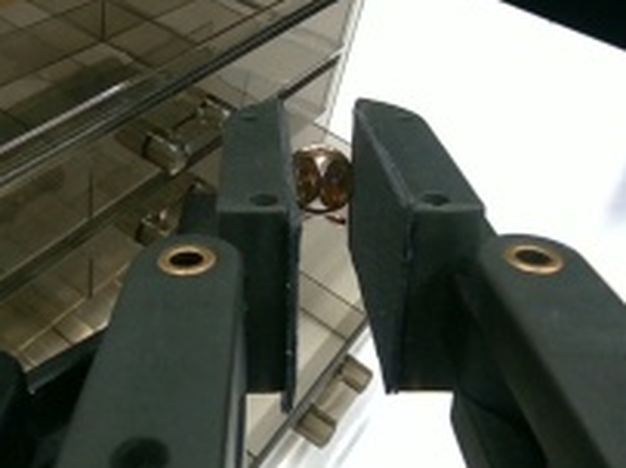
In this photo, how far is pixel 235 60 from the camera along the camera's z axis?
0.205m

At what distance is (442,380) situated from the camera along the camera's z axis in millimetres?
90

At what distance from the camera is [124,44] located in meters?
0.254

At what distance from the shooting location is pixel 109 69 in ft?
0.815

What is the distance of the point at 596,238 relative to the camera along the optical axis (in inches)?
13.71

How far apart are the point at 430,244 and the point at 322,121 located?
236mm

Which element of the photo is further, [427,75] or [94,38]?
[427,75]

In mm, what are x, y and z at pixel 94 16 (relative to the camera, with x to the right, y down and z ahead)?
(-86, -86, 253)

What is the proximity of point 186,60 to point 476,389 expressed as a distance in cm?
14.2

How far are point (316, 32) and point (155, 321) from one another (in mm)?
203

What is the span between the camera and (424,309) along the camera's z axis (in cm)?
8.4

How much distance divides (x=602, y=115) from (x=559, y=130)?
0.046 m

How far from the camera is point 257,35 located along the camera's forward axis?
0.210 m

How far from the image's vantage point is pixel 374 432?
24.1cm

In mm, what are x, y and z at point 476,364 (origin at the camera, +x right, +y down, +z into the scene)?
(19, 15, 79)

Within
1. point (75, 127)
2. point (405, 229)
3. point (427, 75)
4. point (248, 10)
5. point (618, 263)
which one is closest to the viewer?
point (405, 229)

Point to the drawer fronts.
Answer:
[205, 149]

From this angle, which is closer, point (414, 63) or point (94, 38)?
point (94, 38)
